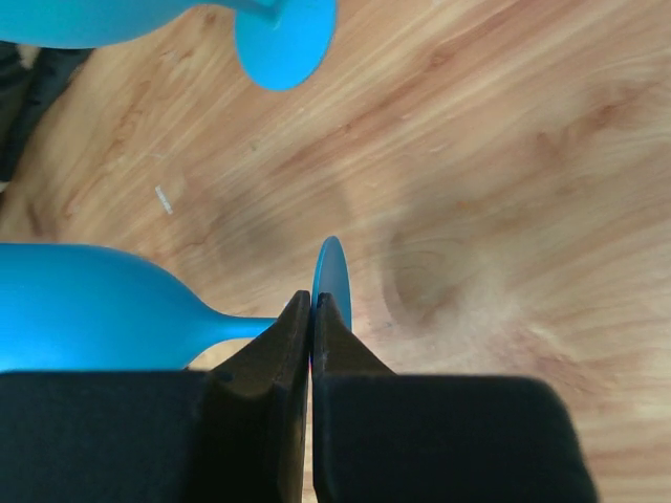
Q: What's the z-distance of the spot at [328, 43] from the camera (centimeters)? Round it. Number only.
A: 21
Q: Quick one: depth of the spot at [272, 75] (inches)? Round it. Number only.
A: 9
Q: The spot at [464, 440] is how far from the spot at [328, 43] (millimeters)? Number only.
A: 217
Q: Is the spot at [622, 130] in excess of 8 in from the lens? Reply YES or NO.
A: NO.
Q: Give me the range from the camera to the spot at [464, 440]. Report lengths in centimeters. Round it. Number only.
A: 3
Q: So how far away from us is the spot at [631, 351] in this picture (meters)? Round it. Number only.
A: 0.16
